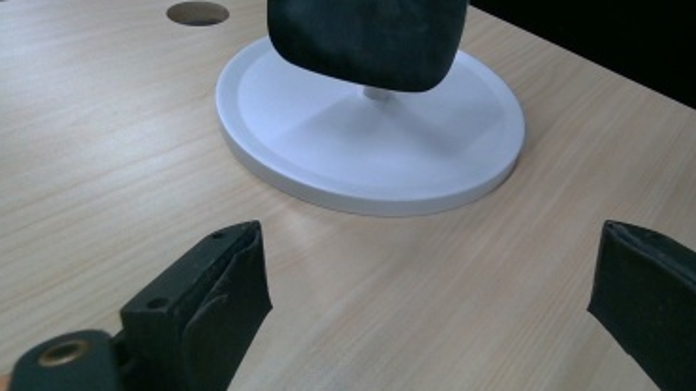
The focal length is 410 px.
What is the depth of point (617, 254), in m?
0.088
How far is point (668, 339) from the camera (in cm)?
7.5
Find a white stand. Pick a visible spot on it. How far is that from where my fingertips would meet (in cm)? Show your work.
Where the fingertips would meet: at (424, 243), depth ≈ 11.4 cm
White stand: at (371, 151), depth ≈ 24.0 cm
Ahead = object depth − fingertip depth = 24.0 − 11.4 = 12.6 cm
Right of the fingertips ≈ -2.0 cm
Down from the fingertips ≈ -4.6 cm
Straight-line distance = √(ahead² + right² + down²) = √(12.6² + (-2.0)² + (-4.6)²) = 13.6 cm
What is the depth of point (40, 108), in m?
0.241
